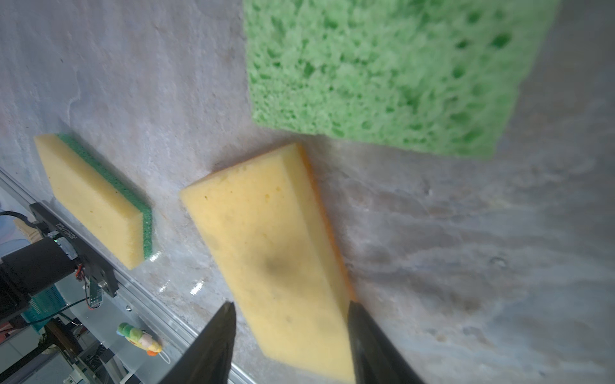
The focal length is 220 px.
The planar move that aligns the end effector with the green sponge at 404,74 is 28 mm to the right and 88 mm up.
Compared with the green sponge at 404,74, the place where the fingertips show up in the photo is lower.
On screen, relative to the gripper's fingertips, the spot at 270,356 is lower.
